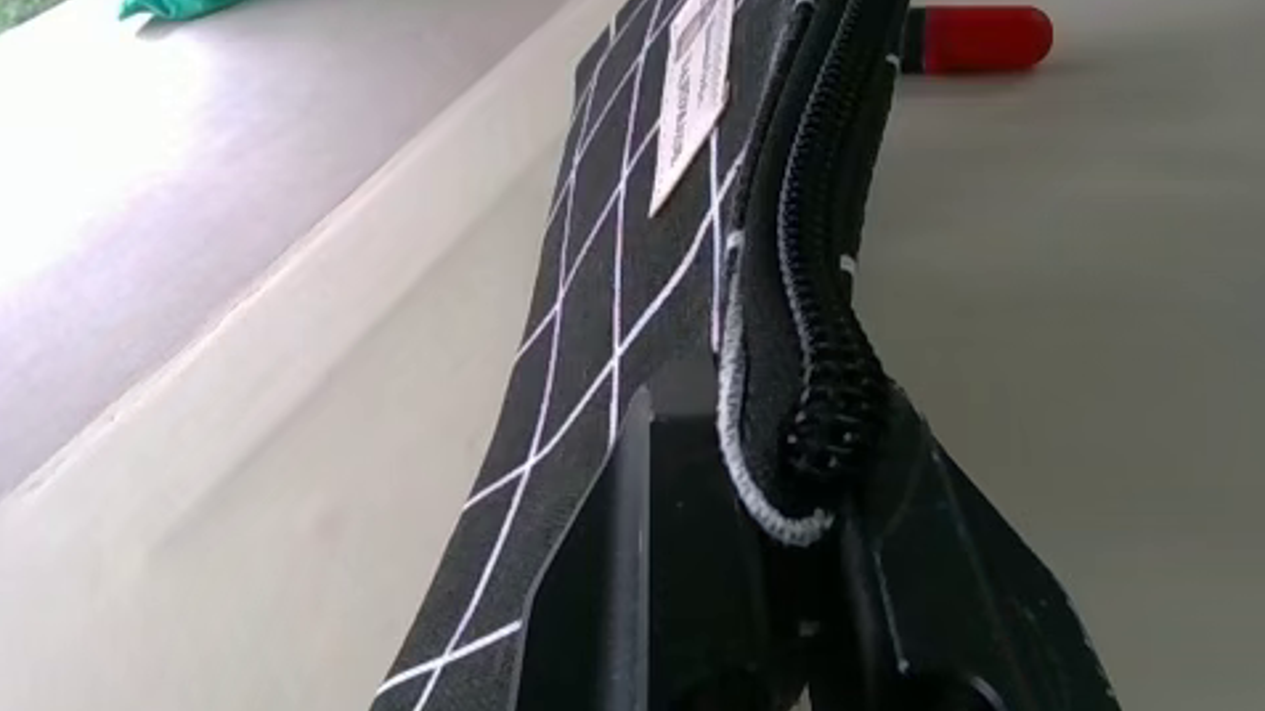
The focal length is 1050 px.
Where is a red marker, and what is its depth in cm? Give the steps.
Pixel: (956, 35)
Opposite edges: (977, 6), (977, 72)
Apparent span = 72 − 6 = 66 px
Actual span ≈ 1.6 cm
Distance from the camera = focal length × actual span / apparent span = 1050 × 1.6 / 66 = 25.5 cm
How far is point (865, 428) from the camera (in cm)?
7.2
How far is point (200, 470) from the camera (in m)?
0.205
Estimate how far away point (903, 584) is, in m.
0.065
